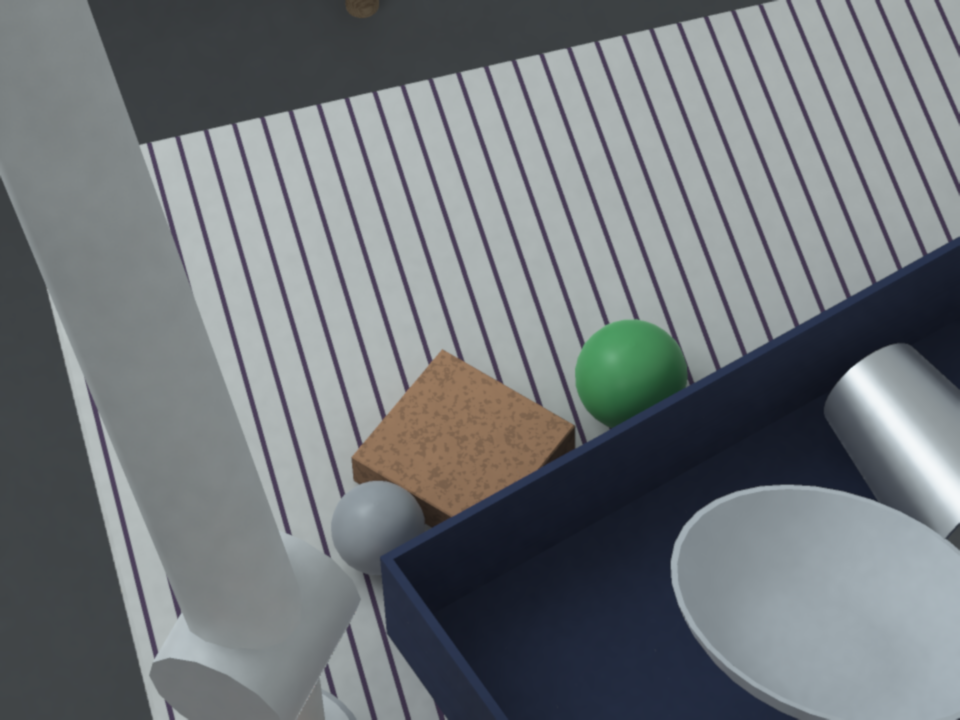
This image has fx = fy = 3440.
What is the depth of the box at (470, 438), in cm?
179.8
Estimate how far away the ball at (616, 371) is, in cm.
172.0
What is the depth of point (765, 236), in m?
1.814
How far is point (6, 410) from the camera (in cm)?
266.3
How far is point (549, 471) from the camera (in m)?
1.649
